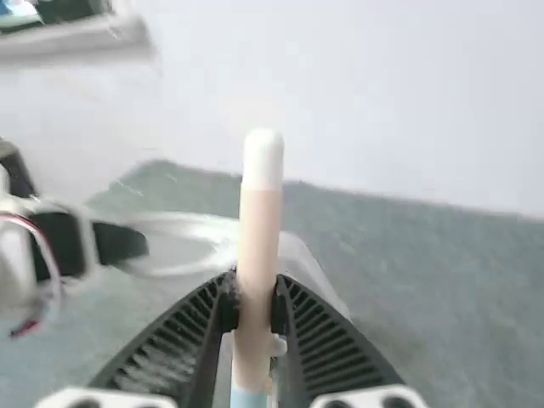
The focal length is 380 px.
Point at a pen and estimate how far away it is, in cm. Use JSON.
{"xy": [258, 221], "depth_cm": 12.0}
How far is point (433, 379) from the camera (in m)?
0.367
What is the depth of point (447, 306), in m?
0.440
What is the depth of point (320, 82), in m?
0.583
